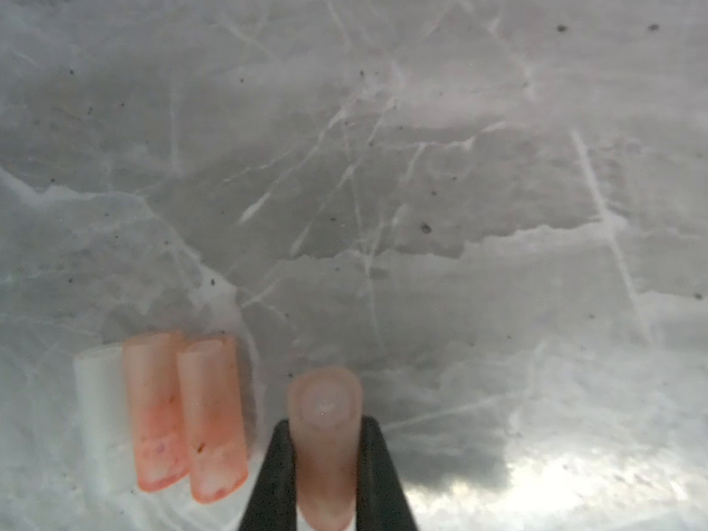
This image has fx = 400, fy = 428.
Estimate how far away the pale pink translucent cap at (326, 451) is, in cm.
8.3
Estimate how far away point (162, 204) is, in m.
0.116
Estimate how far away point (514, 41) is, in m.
0.096
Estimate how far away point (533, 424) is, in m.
0.099
